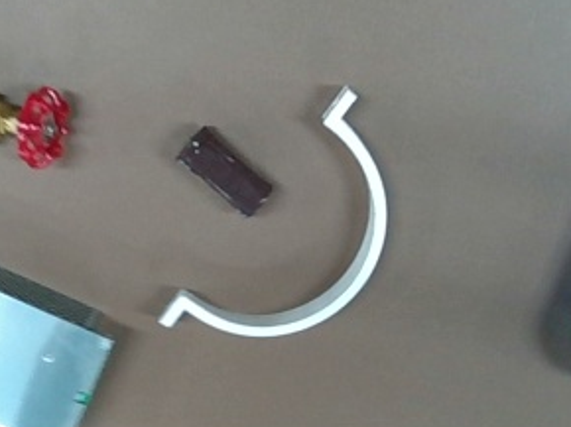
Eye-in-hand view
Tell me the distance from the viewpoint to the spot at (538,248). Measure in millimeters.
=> 538
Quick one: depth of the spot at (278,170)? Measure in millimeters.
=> 516
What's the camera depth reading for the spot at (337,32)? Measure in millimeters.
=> 495
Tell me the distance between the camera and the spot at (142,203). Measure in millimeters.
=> 517
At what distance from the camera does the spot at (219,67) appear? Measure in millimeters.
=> 497
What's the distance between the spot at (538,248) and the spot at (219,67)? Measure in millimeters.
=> 247
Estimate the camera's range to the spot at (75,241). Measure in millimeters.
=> 522
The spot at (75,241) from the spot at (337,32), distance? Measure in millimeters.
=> 225
